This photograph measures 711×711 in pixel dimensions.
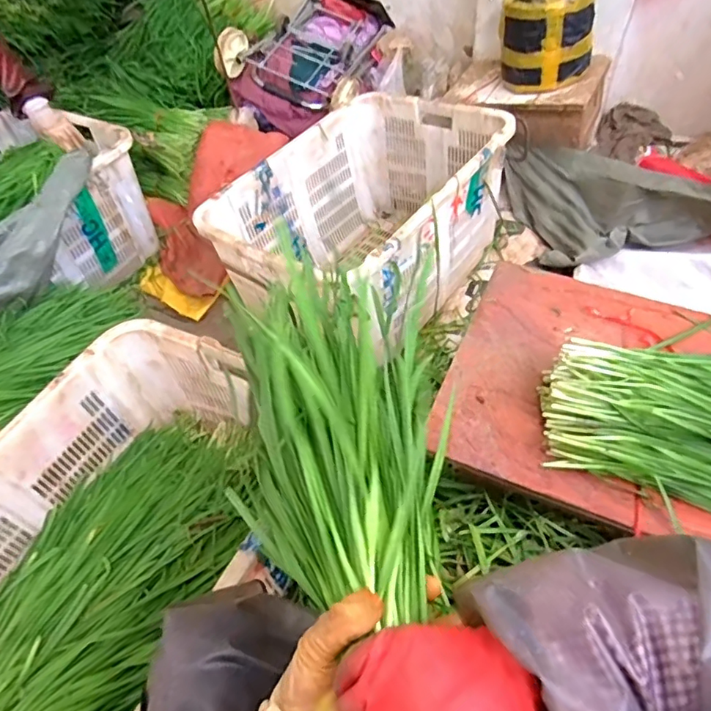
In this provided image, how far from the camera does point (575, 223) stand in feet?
4.607

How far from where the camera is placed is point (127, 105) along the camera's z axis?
1775 millimetres

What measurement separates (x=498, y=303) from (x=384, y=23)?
1.524 meters

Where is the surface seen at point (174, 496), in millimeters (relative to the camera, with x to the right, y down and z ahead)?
(-308, 241, 900)

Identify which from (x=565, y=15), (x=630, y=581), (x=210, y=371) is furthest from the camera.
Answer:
(x=565, y=15)

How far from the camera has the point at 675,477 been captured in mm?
594

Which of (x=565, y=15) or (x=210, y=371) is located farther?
(x=565, y=15)

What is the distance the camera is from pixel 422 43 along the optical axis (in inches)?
75.66

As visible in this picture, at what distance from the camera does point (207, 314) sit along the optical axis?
140.0cm

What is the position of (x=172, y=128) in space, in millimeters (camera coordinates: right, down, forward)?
(-600, -745, 1731)

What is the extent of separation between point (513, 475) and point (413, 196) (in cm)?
121.1

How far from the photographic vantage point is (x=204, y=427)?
1.058 m

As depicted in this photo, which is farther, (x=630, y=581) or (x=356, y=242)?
(x=356, y=242)

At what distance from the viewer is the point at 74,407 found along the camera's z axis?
0.882m

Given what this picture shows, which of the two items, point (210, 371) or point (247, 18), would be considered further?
point (247, 18)

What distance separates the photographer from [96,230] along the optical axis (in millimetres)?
1386

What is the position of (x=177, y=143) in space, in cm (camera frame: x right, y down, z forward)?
(-57.0, -68.0, 169.0)

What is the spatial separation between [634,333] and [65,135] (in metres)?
1.527

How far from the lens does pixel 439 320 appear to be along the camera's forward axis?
4.328 ft

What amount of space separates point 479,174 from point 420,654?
1083 mm

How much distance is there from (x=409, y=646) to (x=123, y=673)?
578 mm

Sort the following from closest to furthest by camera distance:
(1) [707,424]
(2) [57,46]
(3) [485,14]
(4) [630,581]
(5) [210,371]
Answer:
(4) [630,581] < (1) [707,424] < (5) [210,371] < (3) [485,14] < (2) [57,46]

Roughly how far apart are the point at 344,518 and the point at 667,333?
0.629 meters
